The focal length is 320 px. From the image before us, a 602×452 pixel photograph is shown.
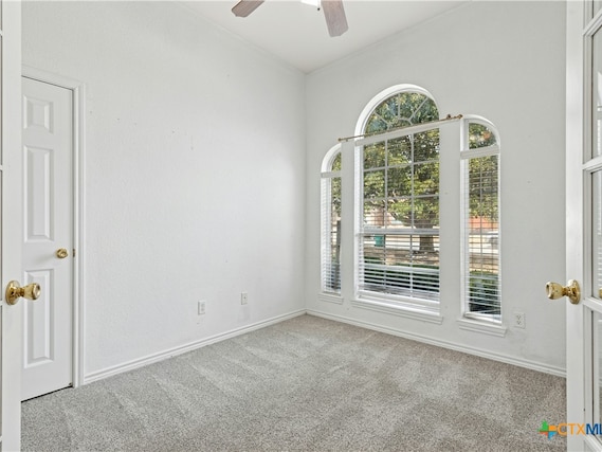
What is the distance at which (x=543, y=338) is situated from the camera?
2448 millimetres

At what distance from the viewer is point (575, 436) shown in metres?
0.90

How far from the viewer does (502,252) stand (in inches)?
104

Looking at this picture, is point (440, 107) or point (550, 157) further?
point (440, 107)

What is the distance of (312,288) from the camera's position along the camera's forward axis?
12.8ft

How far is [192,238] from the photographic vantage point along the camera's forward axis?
280cm

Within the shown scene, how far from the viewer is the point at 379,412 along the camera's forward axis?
1889 mm

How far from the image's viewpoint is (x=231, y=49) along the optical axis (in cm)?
312

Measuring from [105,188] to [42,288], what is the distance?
765 mm

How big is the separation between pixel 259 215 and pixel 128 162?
1.41 metres

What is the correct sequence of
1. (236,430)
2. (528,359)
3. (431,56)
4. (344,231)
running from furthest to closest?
(344,231), (431,56), (528,359), (236,430)

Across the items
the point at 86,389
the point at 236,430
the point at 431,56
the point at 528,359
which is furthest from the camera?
the point at 431,56

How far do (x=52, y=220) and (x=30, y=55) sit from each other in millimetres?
1039

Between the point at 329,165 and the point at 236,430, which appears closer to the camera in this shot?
the point at 236,430

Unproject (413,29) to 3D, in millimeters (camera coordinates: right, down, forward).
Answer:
(1069, -1882, 3067)

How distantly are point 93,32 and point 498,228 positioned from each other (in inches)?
135

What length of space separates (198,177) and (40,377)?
1812 millimetres

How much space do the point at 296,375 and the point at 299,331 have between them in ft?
3.11

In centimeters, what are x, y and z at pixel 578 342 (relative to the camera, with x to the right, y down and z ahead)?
(75, 32, 89)

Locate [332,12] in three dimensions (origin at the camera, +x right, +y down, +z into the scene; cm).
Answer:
(19, -129, 192)

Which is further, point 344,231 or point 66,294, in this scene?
point 344,231

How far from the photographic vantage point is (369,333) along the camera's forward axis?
3.24 metres

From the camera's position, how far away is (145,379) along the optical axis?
2.23 m
